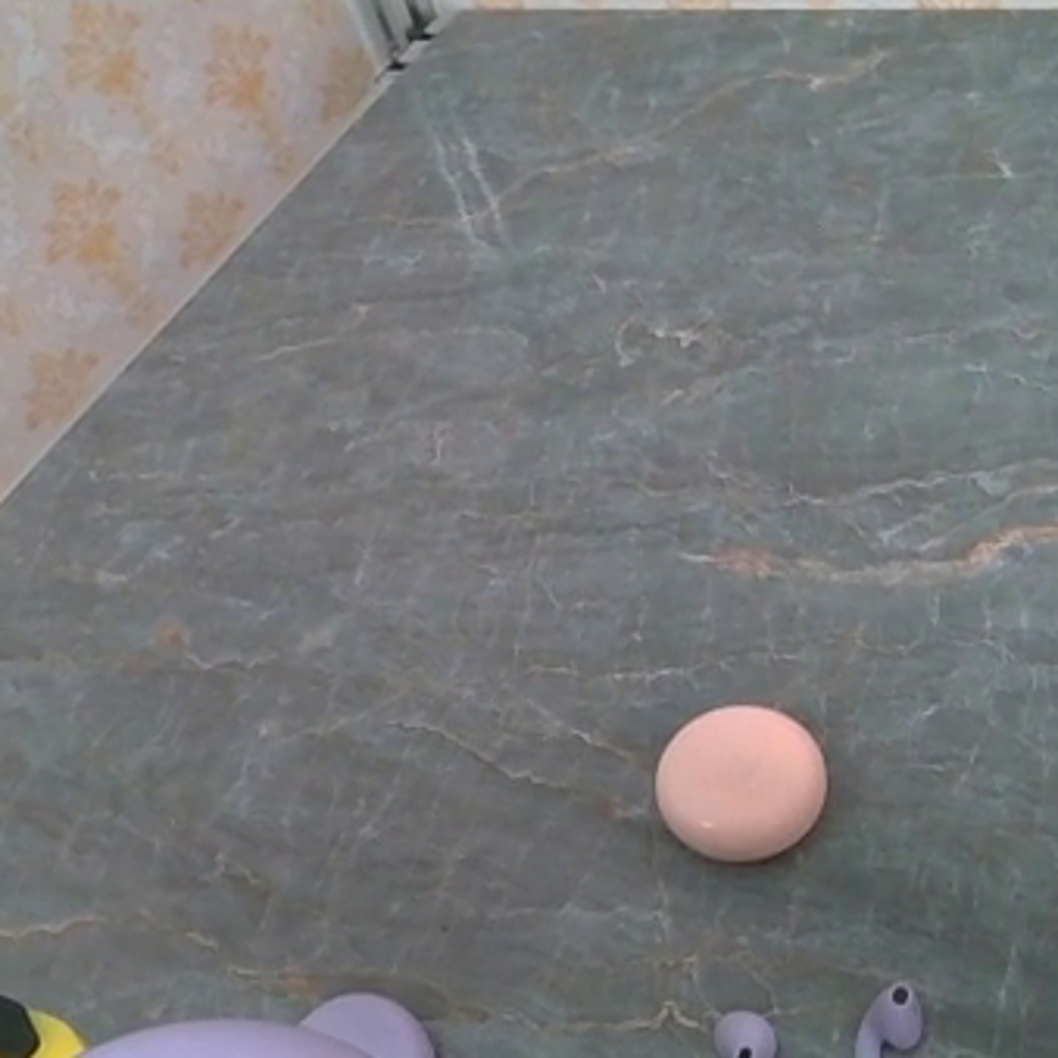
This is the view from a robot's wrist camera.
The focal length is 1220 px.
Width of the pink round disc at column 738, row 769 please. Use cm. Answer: around 4.8 centimetres
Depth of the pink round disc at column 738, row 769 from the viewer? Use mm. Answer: around 358 millimetres
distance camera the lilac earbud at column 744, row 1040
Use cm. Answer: around 32.2 centimetres
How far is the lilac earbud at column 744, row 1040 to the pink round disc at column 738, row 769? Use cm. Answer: around 7.9 centimetres
